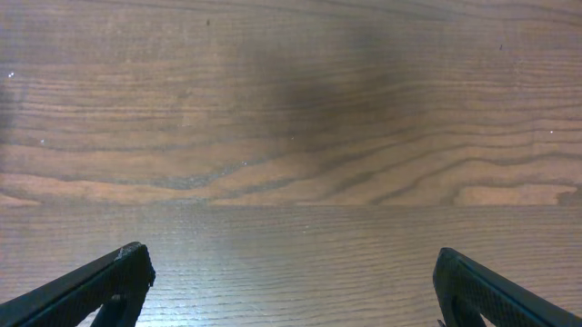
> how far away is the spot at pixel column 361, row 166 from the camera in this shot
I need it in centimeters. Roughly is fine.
It's 27 centimeters away.
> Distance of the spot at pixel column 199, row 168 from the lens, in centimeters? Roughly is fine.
Maybe 26 centimeters.
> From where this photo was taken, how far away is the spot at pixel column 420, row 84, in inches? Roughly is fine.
Its depth is about 12 inches.
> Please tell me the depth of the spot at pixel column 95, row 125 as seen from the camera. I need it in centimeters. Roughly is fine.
It's roughly 26 centimeters from the lens.
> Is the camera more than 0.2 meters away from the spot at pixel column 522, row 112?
yep
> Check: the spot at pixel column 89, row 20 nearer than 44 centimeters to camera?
yep
